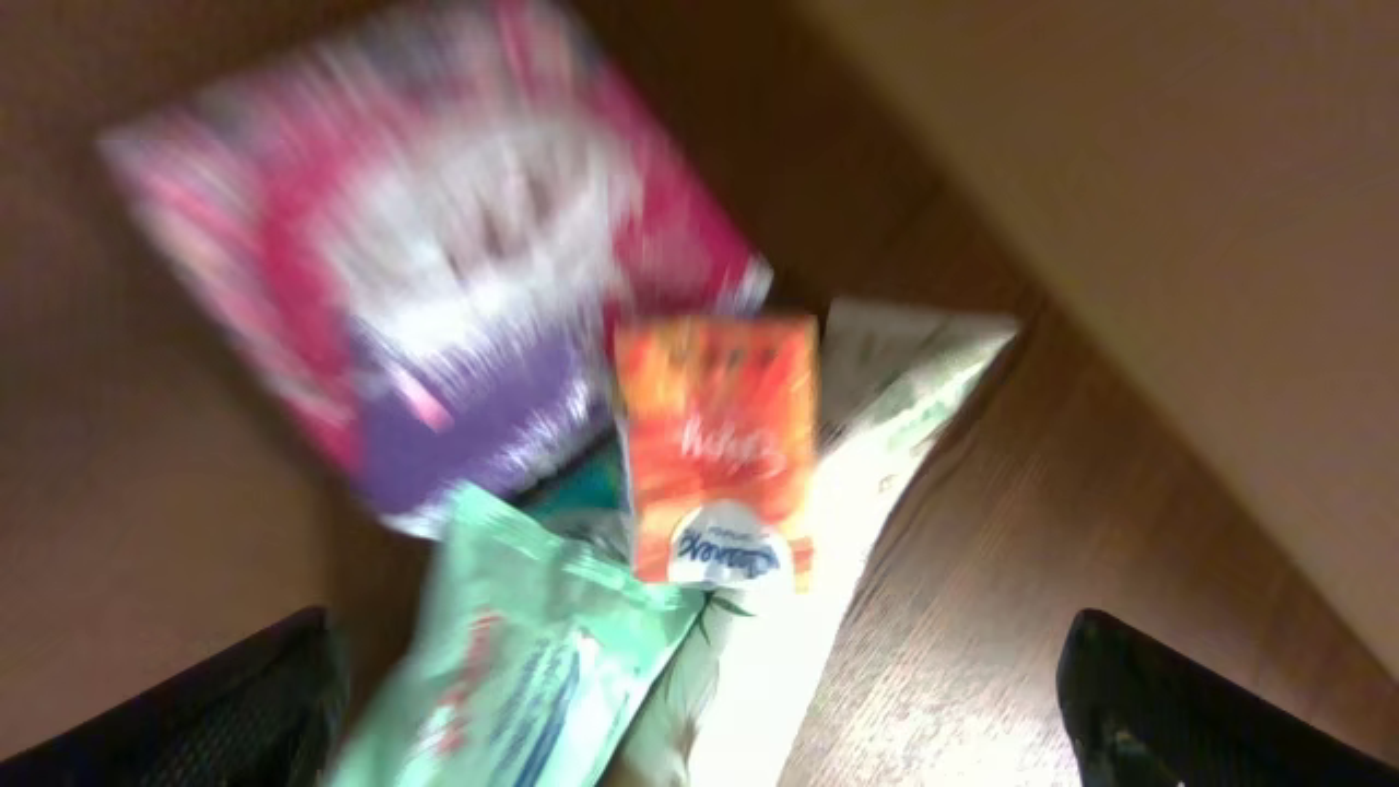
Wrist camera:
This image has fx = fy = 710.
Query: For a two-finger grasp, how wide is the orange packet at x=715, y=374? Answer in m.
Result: Approx. 0.05 m.
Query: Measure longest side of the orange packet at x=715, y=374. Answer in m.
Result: Approx. 0.07 m.
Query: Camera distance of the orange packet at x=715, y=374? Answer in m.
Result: Approx. 0.17 m.
